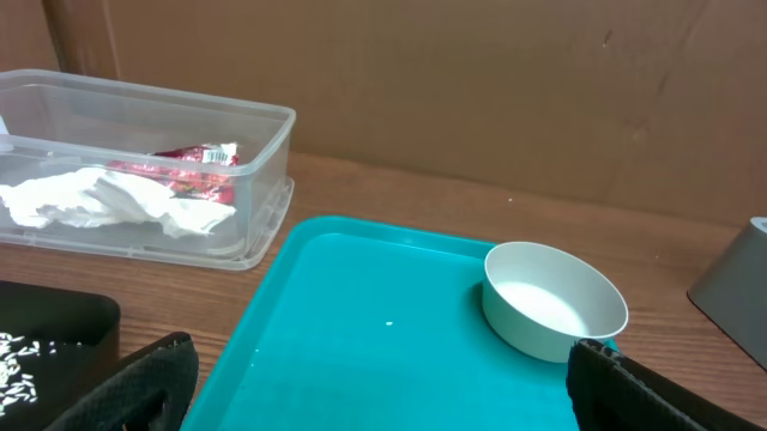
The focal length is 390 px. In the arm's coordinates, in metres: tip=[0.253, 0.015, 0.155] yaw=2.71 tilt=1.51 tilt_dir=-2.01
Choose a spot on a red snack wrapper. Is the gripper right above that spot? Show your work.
Red snack wrapper: pixel (195, 184)
Spot straight below the gripper: below the image
Gap right in the image ≈ -0.144 m
Gap up in the image ≈ 0.223 m
Image right, in the arm's axes = (cos(yaw), sin(yaw)) = (cos(2.71), sin(2.71)) = (-0.908, 0.418)
Image up, in the arm's axes = (-sin(yaw), cos(yaw)) = (-0.418, -0.908)
Move = gap right * image right + gap up * image up = -0.144 * (-0.908, 0.418) + 0.223 * (-0.418, -0.908) = (0.038, -0.263) m
Goal = tip + move = (0.253, 0.015) + (0.038, -0.263) = (0.291, -0.248) m
Length of the move = sqrt(0.038^2 + (-0.263)^2) = 0.266 m
Lined up (within 0.02 m)? 0.266 >= 0.02, so no
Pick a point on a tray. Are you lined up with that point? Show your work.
Tray: pixel (366, 351)
Spot straight below the gripper: below the image
Gap right in the image ≈ 0.013 m
Gap up in the image ≈ 0.142 m
Image right, in the arm's axes = (cos(yaw), sin(yaw)) = (cos(2.71), sin(2.71)) = (-0.908, 0.418)
Image up, in the arm's axes = (-sin(yaw), cos(yaw)) = (-0.418, -0.908)
Move = gap right * image right + gap up * image up = 0.013 * (-0.908, 0.418) + 0.142 * (-0.418, -0.908) = (-0.071, -0.124) m
Goal = tip + move = (0.253, 0.015) + (-0.071, -0.124) = (0.182, -0.109) m
Length of the move = sqrt((-0.071)^2 + (-0.124)^2) = 0.143 m
Lined up (within 0.02 m)? 0.143 >= 0.02, so no
